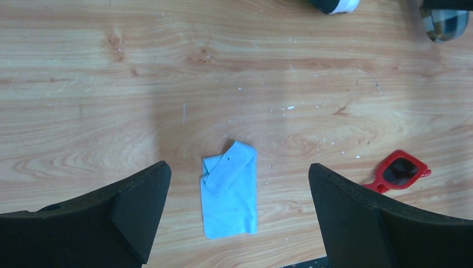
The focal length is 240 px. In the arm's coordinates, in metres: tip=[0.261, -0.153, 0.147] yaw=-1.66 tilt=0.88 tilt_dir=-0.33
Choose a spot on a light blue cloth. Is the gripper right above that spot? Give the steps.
Light blue cloth: pixel (228, 168)
Going straight down, the gripper lands at: (208, 148)
Error right in the image ≈ 0.023 m
Error up in the image ≈ -0.022 m
Image right, in the arm's axes = (cos(yaw), sin(yaw)) = (cos(-1.66), sin(-1.66)) = (-0.089, -0.996)
Image up, in the arm's axes = (-sin(yaw), cos(yaw)) = (0.996, -0.089)
Move = error right × image right + error up × image up = 0.023 × (-0.089, -0.996) + (-0.022) × (0.996, -0.089) = (-0.024, -0.021) m
Goal = tip + move = (0.261, -0.153) + (-0.024, -0.021) = (0.237, -0.174) m
Distance to move = √((-0.024)² + (-0.021)²) = 0.032 m
Lined up (within 0.02 m)? 0.032 ≥ 0.02, so no
